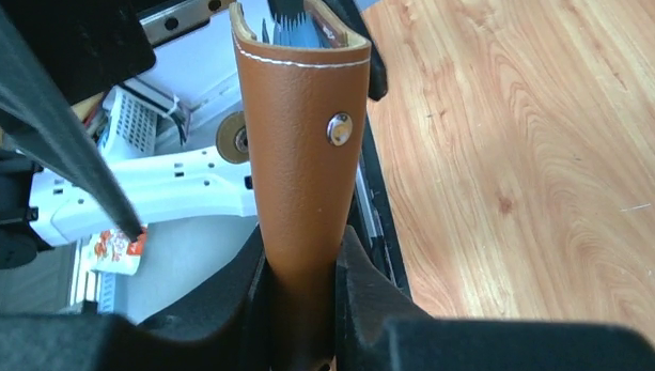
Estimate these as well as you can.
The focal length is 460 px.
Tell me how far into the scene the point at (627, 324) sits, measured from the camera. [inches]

Approx. 14.0 inches

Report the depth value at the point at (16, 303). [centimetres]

Approx. 250.2 centimetres

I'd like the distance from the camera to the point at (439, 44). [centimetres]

Approx. 54.7 centimetres

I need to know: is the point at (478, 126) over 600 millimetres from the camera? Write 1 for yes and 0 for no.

0

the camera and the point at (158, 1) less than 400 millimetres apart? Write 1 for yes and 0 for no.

1

